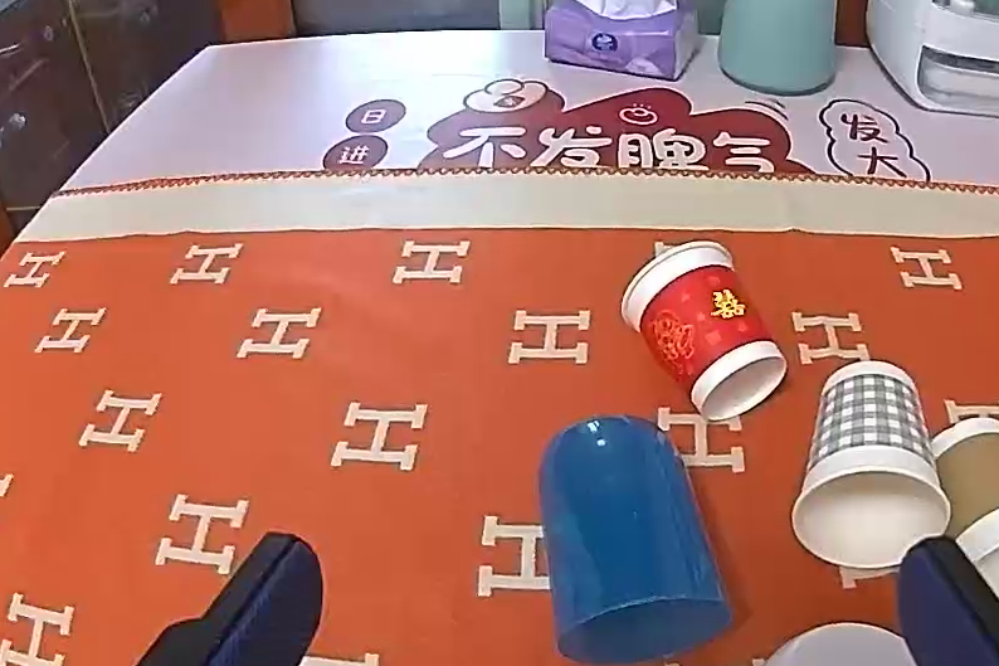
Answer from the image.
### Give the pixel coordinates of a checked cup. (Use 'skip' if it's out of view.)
(867, 466)

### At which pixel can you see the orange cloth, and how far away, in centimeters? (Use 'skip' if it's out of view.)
(128, 409), 42.1 cm

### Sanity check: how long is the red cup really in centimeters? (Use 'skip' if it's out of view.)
10.3

